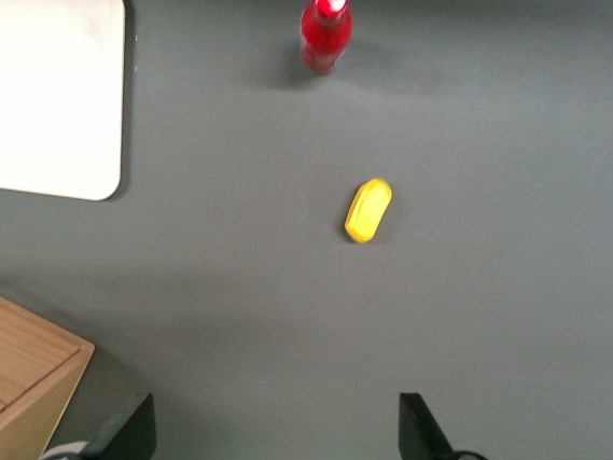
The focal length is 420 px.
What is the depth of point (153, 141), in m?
0.539
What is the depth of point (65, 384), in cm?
54.9
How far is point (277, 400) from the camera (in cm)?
62.5
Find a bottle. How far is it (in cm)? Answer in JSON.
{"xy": [325, 22], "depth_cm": 36.2}
